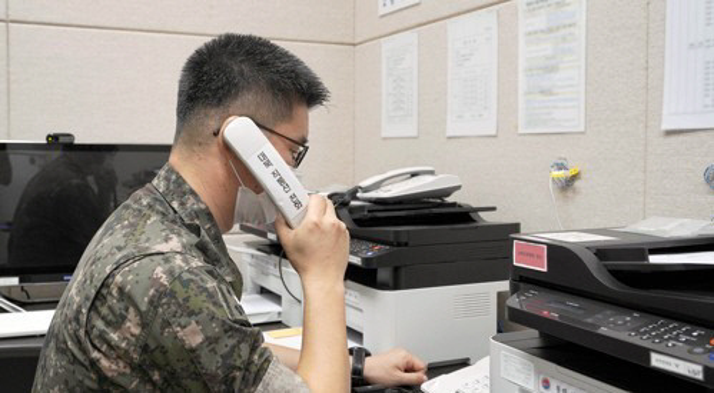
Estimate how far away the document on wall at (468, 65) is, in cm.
179.1
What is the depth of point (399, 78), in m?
2.133
